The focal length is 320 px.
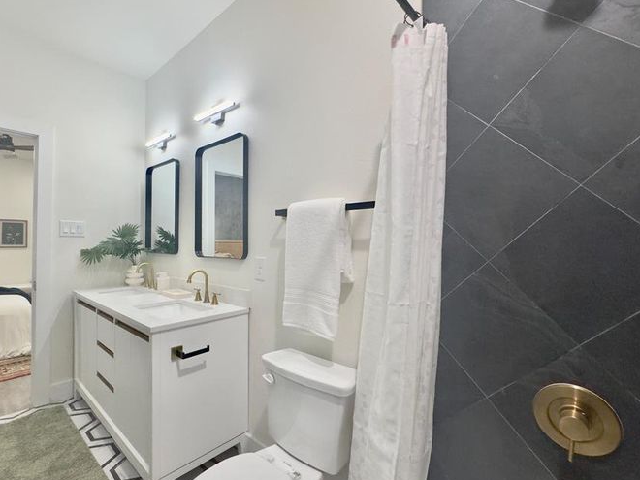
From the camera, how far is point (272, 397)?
1312 millimetres

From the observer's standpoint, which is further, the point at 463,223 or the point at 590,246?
the point at 463,223

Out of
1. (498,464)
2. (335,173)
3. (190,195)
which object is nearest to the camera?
(498,464)

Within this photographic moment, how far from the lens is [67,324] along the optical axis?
89.1 inches

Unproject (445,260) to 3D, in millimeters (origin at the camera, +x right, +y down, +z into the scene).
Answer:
(434, 72, 1158)

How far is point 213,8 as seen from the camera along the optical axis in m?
1.95

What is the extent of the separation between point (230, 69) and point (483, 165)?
161 centimetres

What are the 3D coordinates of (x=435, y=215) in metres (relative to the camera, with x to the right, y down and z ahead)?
(0.37, -0.08, 1.08)

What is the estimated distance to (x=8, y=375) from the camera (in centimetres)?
252

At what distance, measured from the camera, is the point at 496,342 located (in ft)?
3.49

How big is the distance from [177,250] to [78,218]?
0.85m

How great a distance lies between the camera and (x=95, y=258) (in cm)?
234

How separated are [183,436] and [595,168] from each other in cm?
185

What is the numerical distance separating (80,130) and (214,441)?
246 cm

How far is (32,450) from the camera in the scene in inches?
65.1

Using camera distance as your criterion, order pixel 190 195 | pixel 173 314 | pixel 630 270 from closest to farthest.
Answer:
pixel 630 270
pixel 173 314
pixel 190 195

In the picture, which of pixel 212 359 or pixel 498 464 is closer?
pixel 498 464

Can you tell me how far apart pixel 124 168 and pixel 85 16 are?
107 cm

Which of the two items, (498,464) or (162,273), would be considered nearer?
(498,464)

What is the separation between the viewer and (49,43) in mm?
2181

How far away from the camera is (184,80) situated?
7.53 ft

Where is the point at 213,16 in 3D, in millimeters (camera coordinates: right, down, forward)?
(-704, -1466, 2017)

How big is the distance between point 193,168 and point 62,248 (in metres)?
1.21
